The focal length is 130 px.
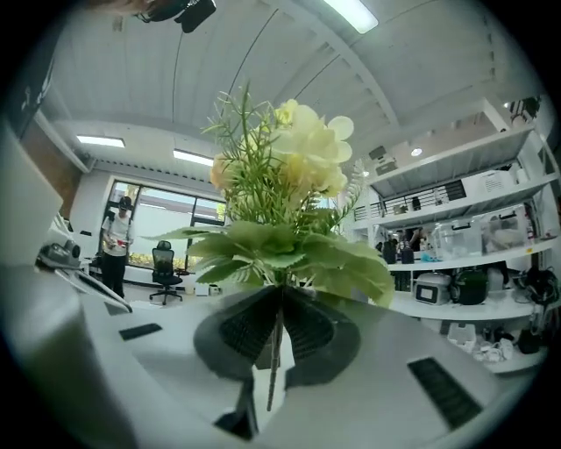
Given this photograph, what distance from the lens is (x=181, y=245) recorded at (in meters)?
3.009

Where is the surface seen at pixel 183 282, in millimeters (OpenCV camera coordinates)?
(-2266, 1406, 2554)

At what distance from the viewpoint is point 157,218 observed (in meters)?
2.747

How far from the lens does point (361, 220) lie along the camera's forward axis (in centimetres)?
648.9

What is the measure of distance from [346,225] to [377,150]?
5567mm

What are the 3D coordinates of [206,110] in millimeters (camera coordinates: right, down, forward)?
(-995, -1516, 1330)

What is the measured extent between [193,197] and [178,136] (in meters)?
2.170

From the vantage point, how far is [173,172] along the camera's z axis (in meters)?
2.696

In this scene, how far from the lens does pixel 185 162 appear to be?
7.877 feet

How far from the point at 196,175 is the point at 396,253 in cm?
407.8

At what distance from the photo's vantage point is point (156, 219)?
2.731 metres

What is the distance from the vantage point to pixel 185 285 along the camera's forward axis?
2.539m

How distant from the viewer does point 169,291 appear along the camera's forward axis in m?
2.018

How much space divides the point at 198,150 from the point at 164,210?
2.017 meters

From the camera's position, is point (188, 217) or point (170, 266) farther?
point (188, 217)

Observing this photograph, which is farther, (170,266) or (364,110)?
(170,266)

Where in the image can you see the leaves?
[287, 247]

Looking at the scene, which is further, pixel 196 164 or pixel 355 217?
pixel 355 217
